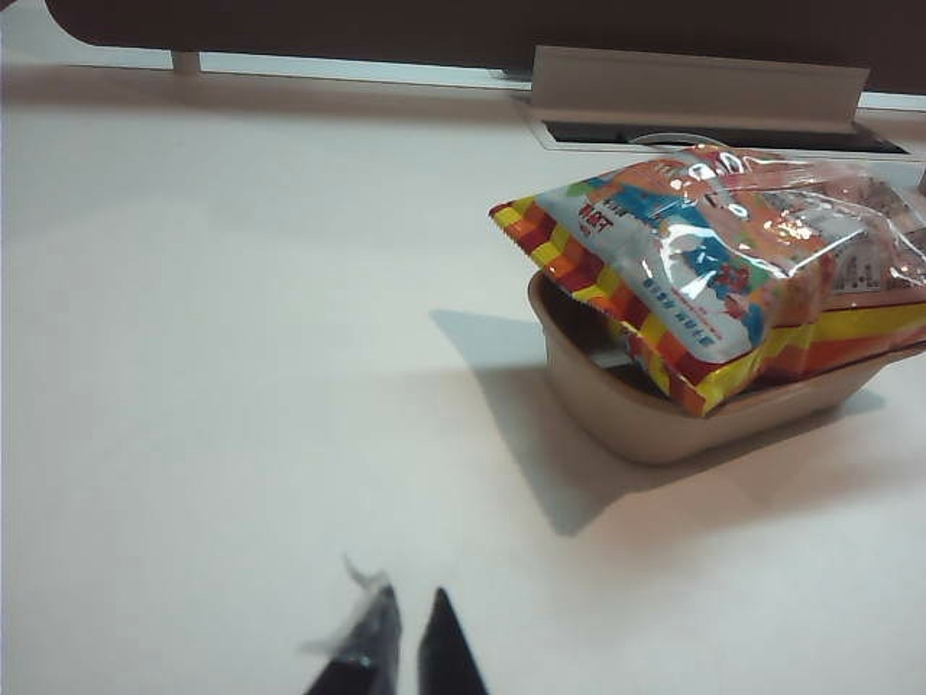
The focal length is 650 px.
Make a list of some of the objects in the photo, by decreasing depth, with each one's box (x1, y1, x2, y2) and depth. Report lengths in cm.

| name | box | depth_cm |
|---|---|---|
| beige plastic container | [528, 272, 926, 465] | 25.2 |
| colorful snack bag | [490, 145, 926, 416] | 22.8 |

